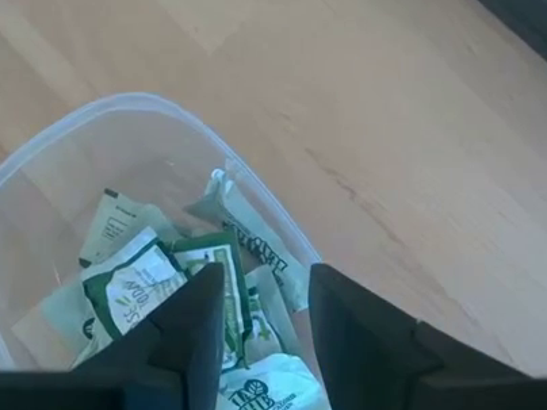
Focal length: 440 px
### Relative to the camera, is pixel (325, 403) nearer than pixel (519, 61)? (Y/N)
Y

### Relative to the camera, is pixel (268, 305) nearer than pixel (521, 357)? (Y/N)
Y

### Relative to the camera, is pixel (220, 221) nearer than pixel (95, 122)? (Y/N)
Y

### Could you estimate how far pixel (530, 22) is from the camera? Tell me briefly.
Looks like 0.196 m.

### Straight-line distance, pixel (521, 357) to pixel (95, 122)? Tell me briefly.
Around 0.198 m.

